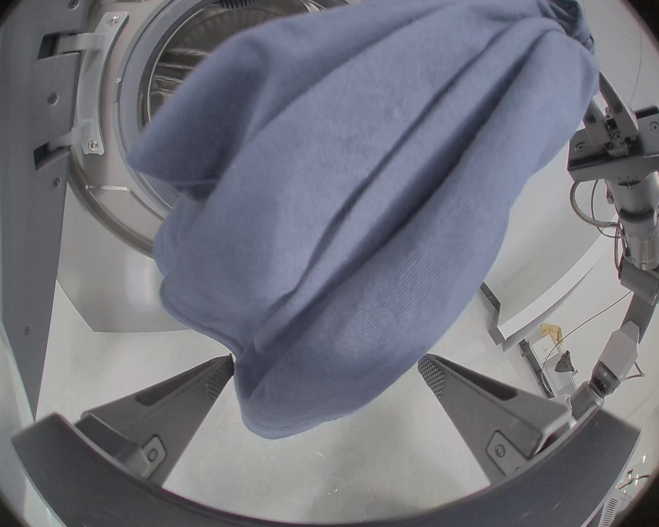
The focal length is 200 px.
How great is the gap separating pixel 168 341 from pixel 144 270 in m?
0.245

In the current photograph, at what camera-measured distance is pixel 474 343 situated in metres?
1.124

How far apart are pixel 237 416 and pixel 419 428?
570mm

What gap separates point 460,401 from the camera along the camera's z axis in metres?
0.062

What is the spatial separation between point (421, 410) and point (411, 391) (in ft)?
0.257

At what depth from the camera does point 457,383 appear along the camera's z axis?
6.5 cm

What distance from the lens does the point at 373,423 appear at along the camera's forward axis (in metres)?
0.464

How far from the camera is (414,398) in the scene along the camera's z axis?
59.1 centimetres

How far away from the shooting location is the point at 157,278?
9.10 inches

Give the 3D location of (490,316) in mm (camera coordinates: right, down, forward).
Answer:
(1713, 578, 1728)

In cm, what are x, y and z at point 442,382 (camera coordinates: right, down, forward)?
(5.3, 5.5, 7.6)

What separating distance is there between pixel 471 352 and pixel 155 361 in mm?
1491

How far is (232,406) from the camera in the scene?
0.339 metres

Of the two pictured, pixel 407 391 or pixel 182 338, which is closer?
pixel 182 338

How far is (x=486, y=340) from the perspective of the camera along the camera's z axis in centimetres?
129.1

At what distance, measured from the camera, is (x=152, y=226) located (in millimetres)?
180

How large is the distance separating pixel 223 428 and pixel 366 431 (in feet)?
1.203

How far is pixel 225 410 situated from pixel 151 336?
22.9 centimetres

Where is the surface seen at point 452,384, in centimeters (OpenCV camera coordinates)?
(5.3, 5.1, 6.8)
